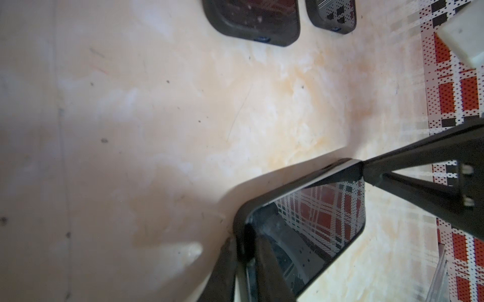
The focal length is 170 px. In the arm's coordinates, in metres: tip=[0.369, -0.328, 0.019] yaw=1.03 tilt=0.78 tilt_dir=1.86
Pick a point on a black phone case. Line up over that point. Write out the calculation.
Black phone case: pixel (281, 34)
Where the gripper would land: (243, 247)
Offset right in the picture: about 0.028 m
Offset up in the picture: about 0.125 m
Picture right, in the arm's axes = (cos(yaw), sin(yaw)) = (cos(1.03), sin(1.03)) = (0.515, 0.857)
Picture up, in the arm's axes = (-sin(yaw), cos(yaw)) = (-0.857, 0.515)
Move = offset right * picture right + offset up * picture up = 0.028 * (0.515, 0.857) + 0.125 * (-0.857, 0.515) = (-0.093, 0.088) m
New position = tip + move = (0.369, -0.328) + (-0.093, 0.088) = (0.276, -0.240) m
Distance to move = sqrt((-0.093)^2 + 0.088^2) = 0.128 m
Lined up before moving (within 0.02 m)? 0.128 >= 0.02, so no
